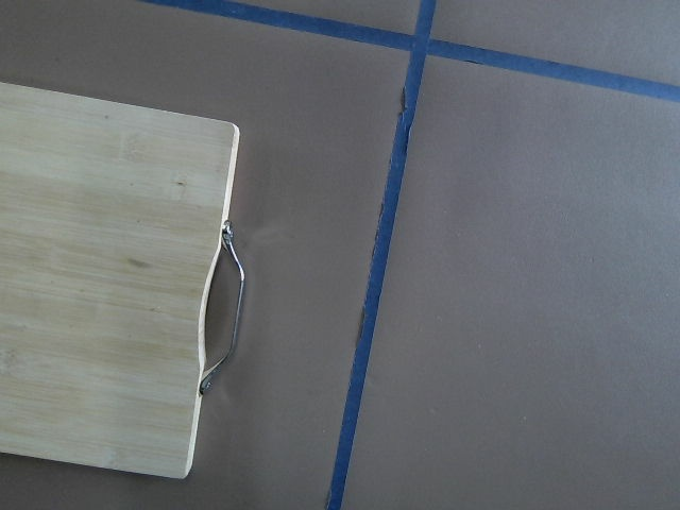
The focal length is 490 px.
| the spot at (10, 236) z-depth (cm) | 32 |
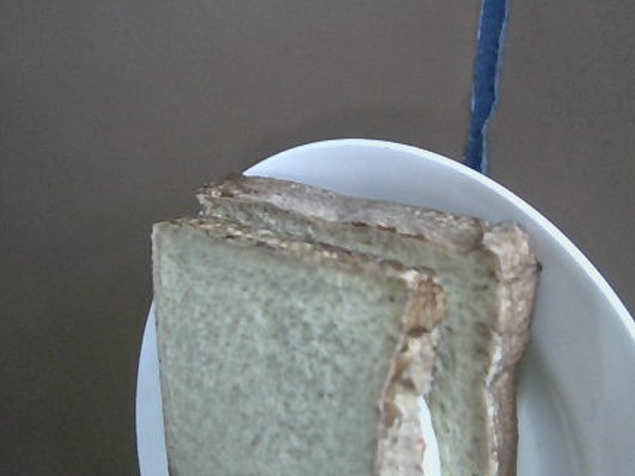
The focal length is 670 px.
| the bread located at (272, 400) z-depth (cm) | 18 |
